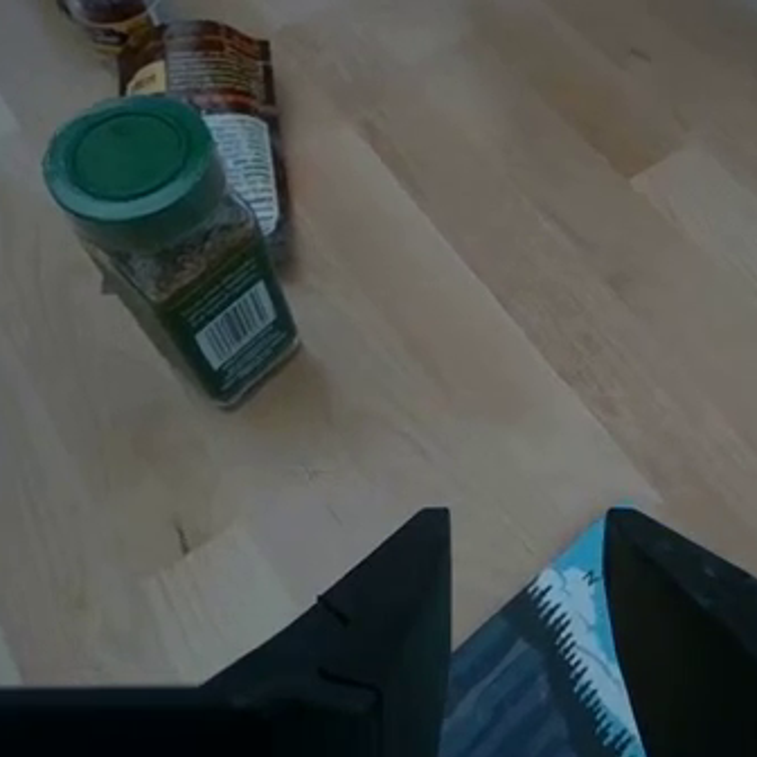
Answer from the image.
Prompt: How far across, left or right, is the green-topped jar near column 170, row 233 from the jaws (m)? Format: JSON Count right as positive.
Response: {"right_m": -0.090}

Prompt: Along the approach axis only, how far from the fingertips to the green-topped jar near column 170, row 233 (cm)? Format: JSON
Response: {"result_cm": 10.9}

